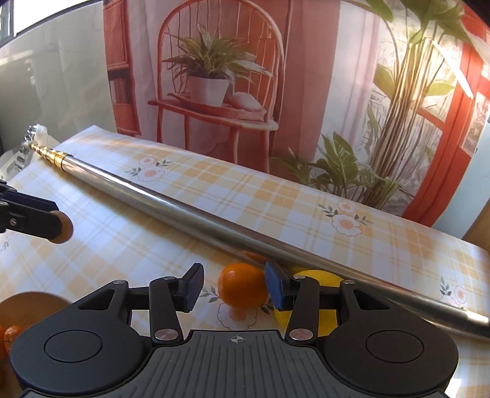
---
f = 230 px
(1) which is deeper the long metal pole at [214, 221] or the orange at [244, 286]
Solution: the long metal pole
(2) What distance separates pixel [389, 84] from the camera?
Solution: That's 33.8 cm.
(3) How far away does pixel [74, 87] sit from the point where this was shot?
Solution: 84.4 cm.
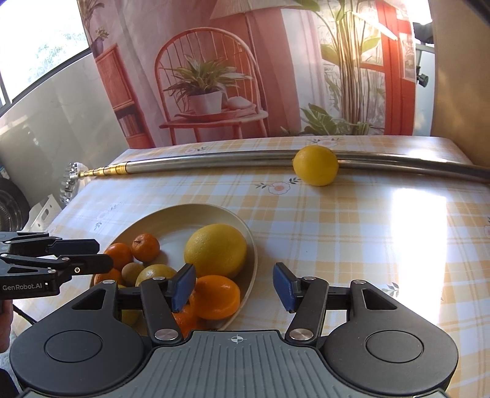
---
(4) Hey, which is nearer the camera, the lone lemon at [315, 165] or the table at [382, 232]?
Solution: The table is closer to the camera.
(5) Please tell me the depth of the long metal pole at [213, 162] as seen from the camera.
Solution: The long metal pole at [213, 162] sits about 39.0 cm away.
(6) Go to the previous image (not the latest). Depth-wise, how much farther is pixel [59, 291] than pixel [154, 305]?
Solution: 9.1 cm, approximately.
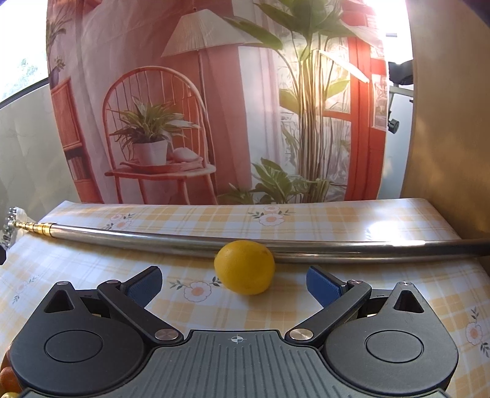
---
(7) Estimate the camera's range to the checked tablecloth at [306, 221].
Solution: It's about 33.7 cm away.
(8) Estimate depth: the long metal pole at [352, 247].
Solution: Roughly 23.5 cm.
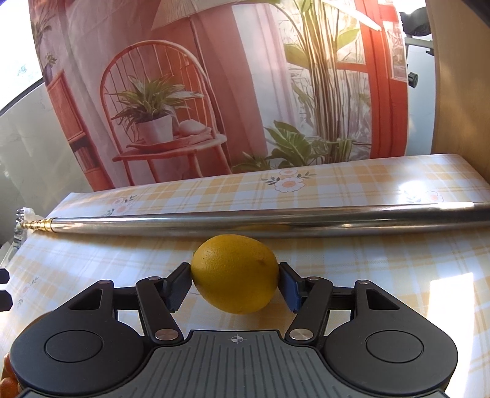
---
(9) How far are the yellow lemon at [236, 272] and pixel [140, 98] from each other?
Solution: approx 67.1 cm
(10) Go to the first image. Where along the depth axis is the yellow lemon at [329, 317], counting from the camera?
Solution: Looks like 11.4 cm.
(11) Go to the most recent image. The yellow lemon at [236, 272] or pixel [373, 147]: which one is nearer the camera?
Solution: The yellow lemon at [236, 272] sits closer.
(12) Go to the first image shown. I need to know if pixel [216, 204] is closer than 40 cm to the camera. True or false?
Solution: True.
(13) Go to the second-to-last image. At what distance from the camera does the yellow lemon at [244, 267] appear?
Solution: It's 21.0 cm away.
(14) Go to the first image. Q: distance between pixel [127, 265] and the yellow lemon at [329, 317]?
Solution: Best guess: 17.7 cm.
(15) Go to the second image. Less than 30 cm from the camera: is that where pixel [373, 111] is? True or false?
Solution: False.
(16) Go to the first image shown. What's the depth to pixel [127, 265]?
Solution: Around 19.7 cm.
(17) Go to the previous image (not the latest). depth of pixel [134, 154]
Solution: 72.7 cm from the camera.
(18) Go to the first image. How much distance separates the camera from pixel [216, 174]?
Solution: The depth is 31.2 cm.
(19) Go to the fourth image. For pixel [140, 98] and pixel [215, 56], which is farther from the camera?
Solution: It's pixel [140, 98].
